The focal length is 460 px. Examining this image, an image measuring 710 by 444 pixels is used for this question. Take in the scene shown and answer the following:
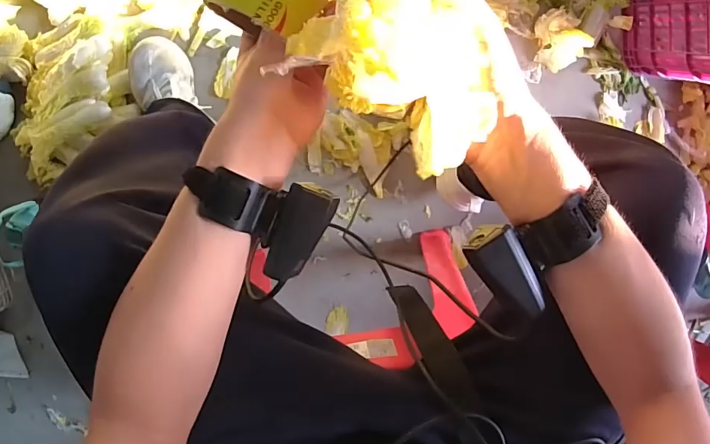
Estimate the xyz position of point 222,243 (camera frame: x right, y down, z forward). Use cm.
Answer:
(-8.9, 1.5, 30.4)

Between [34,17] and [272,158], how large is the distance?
845mm

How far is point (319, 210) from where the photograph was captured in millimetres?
316

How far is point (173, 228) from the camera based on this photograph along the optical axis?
0.995 feet

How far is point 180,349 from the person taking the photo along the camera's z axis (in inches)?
11.32

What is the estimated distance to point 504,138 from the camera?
288mm

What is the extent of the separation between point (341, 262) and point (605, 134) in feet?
2.000

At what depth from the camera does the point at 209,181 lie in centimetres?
30.0

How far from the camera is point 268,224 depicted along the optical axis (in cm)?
31.7

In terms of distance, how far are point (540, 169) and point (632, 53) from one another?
0.752 metres

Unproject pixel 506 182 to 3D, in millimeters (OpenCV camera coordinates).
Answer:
(102, -26, 297)

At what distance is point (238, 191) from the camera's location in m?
0.300

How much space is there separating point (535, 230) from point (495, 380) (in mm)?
173

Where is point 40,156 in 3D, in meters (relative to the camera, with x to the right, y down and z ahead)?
(-0.590, -0.119, 0.715)

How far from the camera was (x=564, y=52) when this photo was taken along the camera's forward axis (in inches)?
31.37

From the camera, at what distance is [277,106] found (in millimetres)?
314
